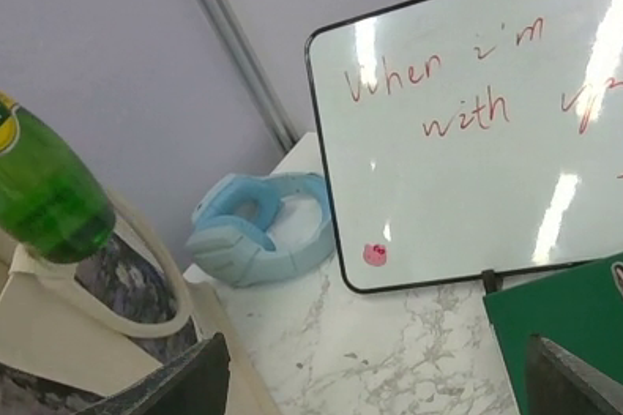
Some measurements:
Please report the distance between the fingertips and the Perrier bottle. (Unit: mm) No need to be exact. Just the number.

327

